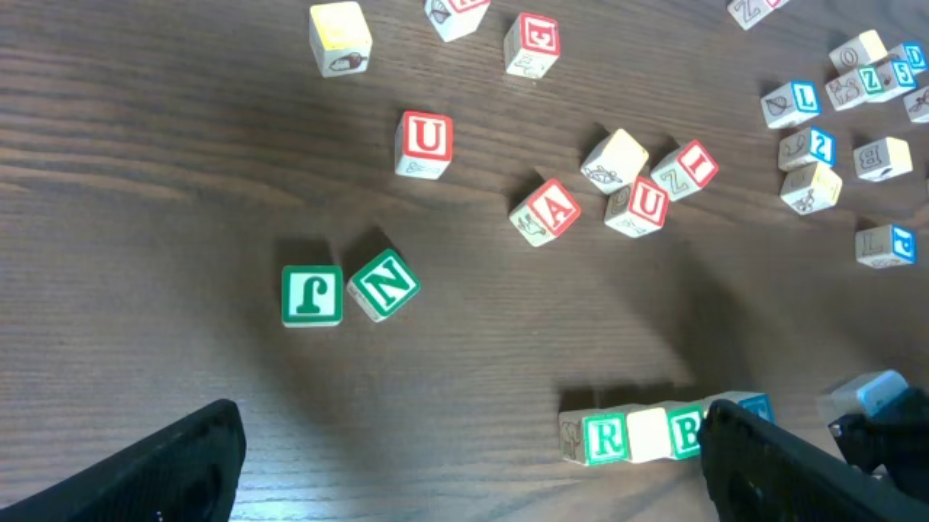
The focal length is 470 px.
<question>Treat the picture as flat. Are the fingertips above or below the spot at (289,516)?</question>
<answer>In the picture, the fingertips are above the spot at (289,516).</answer>
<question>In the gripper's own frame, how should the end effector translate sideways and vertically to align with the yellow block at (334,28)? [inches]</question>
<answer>It's 3.1 inches left and 2.9 inches up.</answer>
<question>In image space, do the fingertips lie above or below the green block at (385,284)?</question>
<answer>The fingertips appear below the green block at (385,284) in the picture.</answer>
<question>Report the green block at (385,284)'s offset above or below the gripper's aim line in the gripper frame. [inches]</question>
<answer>Shift 2.1 inches down.</answer>
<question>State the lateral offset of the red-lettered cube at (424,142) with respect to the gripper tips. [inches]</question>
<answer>Maybe 1.0 inches left.</answer>
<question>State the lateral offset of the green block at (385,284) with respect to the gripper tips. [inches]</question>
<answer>Maybe 1.8 inches left.</answer>
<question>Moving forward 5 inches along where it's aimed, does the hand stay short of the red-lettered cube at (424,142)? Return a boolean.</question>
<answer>True</answer>
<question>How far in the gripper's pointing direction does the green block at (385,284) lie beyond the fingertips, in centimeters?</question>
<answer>15.8 centimeters forward.</answer>
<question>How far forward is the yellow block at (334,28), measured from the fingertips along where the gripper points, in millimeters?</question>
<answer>About 243 millimeters, forward only.</answer>
